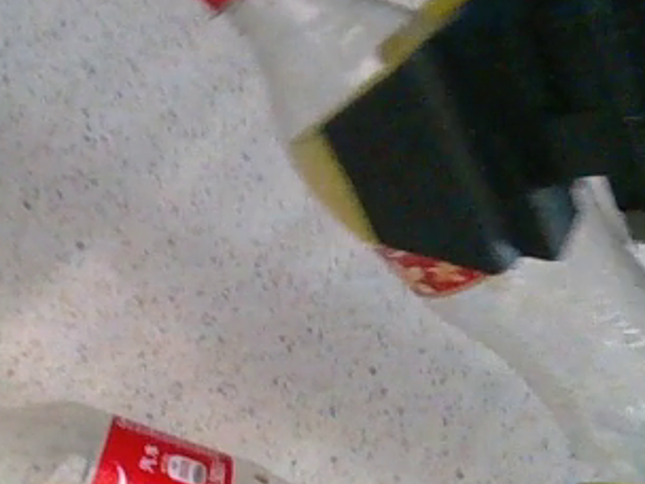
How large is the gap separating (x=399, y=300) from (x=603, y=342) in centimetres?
15.9

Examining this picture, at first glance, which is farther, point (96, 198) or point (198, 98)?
point (198, 98)

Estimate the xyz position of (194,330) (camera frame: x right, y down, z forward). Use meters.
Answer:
(-0.057, 0.039, 0.363)

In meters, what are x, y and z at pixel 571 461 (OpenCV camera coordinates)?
(0.111, 0.100, 0.400)

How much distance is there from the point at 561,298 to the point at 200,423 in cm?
16.4

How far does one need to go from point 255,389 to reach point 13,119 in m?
0.172

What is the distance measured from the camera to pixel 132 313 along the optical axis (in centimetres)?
35.7

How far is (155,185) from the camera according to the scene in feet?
1.285

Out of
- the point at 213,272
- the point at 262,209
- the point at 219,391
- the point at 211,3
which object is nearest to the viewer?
the point at 211,3

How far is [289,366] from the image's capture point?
372 millimetres

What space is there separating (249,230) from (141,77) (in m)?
0.101

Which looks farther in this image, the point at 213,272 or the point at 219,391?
the point at 213,272

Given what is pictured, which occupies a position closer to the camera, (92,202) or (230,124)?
(92,202)

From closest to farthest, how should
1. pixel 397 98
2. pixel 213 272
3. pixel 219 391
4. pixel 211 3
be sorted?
1. pixel 397 98
2. pixel 211 3
3. pixel 219 391
4. pixel 213 272

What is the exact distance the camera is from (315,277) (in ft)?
1.308

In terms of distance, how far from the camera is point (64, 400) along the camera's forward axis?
0.328 metres

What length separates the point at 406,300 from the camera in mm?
410

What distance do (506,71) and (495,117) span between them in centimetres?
1.3

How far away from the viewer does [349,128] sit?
201 mm

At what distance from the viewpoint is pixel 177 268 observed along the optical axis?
37.5cm

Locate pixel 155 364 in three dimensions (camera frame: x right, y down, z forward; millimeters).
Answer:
(-72, 52, 350)

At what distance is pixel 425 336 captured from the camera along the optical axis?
1.328ft

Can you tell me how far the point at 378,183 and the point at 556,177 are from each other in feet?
0.134
